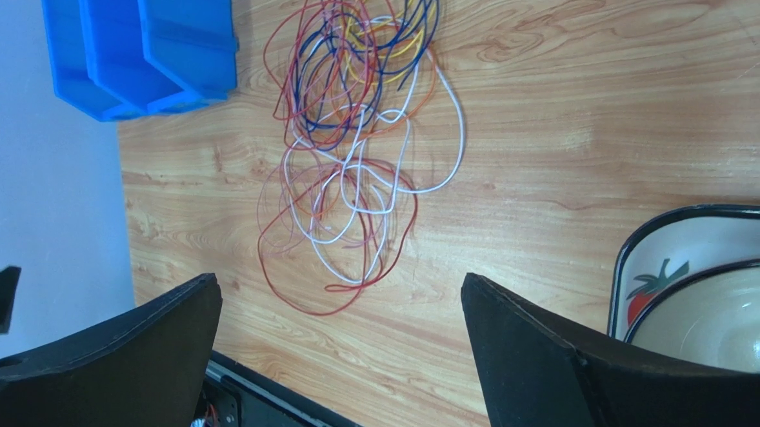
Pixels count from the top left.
Q1. If you cut the photo in half but wanted to keep the part of the beige bowl seen at column 695, row 326, which half would you keep, left or right?
A) right
B) left
A1. A

Q2. If you stood where the camera is, facing the same way, which way, left or right, would you turn your head to look straight at the strawberry-patterned tray seen at column 700, row 237?
A) right
B) left
A2. A

